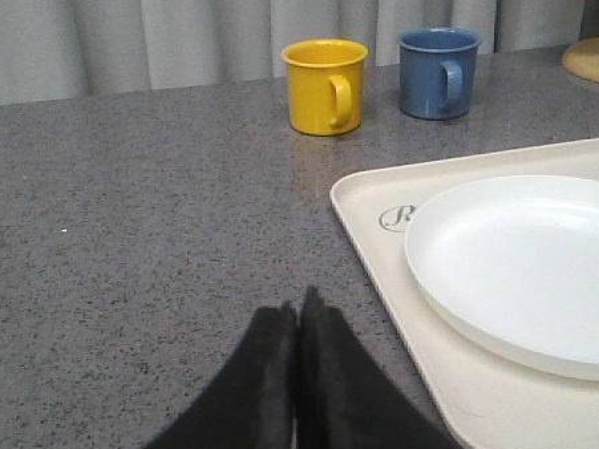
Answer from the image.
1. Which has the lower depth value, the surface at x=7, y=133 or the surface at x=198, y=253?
The nearer one is the surface at x=198, y=253.
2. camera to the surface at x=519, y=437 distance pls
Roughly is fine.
The depth is 29 cm.
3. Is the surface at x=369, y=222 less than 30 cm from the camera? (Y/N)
N
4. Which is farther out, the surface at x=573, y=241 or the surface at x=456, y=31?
It would be the surface at x=456, y=31.
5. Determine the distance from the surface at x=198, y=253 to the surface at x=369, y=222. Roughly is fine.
Best guess: 12 cm.
